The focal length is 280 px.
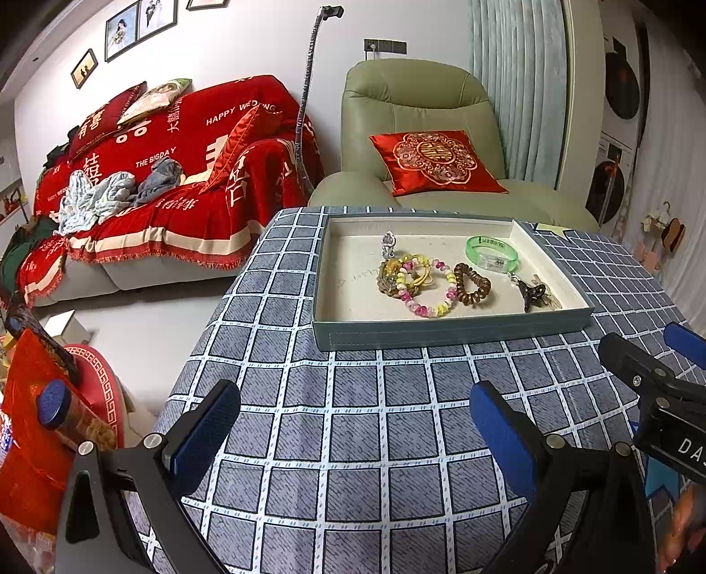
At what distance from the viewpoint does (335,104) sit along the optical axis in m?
1.375

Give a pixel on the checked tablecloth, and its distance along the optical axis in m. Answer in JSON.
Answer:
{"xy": [351, 444], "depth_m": 0.165}

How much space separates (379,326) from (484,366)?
99mm

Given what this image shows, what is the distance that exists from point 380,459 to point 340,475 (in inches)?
1.13

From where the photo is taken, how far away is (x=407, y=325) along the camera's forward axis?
0.212 meters

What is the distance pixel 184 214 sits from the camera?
2.812 ft

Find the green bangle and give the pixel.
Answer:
(494, 254)

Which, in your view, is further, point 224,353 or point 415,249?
point 415,249

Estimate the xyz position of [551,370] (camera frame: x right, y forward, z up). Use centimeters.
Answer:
(18.3, 19.8, -7.4)

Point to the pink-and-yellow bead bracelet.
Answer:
(435,289)

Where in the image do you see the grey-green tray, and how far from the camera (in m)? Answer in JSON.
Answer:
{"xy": [451, 332], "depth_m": 0.220}

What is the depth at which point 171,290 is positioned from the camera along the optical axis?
48.13 inches

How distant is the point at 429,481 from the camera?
0.140m

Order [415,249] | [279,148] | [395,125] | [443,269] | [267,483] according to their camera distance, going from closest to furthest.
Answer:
[267,483], [443,269], [415,249], [279,148], [395,125]

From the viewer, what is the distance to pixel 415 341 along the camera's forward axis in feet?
0.740

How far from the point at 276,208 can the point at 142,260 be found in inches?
25.40

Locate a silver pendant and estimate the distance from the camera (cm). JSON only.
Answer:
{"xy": [388, 243], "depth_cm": 32.9}

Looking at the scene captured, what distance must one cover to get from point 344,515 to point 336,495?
0.59 inches

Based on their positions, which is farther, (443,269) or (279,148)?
(279,148)

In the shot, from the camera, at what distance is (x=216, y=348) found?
23.0 cm

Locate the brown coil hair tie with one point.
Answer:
(472, 282)

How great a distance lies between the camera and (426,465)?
0.490 feet

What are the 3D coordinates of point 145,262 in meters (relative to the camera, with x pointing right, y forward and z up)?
(-0.862, 0.914, 0.114)
